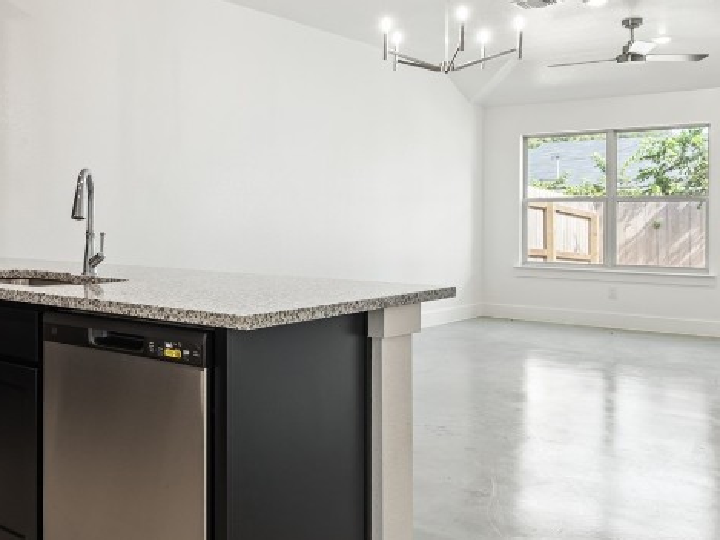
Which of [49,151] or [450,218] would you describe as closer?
[49,151]

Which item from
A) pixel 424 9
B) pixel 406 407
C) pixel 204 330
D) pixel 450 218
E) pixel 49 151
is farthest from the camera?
pixel 450 218

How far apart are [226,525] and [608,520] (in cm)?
203

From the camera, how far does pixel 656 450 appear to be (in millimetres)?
4539

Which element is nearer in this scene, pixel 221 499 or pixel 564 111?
pixel 221 499

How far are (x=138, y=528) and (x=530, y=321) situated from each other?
8.08 m

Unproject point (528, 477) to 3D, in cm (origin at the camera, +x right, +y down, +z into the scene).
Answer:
(69, 91, 391)

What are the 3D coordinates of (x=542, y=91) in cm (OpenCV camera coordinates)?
(181, -191, 920)

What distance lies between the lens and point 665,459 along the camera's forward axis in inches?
173

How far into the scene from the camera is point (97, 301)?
78.5 inches

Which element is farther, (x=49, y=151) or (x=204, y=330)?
(x=49, y=151)

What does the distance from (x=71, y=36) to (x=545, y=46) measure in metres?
4.51

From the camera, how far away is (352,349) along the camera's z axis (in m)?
2.31

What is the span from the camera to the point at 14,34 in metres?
4.13

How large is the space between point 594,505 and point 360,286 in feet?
5.52

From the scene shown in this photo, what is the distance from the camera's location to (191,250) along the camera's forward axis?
548 cm

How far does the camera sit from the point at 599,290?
31.4 ft

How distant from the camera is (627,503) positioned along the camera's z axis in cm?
366

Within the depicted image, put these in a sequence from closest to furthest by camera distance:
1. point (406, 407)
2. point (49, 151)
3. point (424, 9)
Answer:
1. point (406, 407)
2. point (49, 151)
3. point (424, 9)

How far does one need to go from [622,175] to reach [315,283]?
295 inches

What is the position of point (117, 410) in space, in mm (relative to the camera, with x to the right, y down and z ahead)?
(-619, 360, 1985)

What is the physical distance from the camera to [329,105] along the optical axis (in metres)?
6.98

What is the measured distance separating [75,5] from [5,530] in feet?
10.9
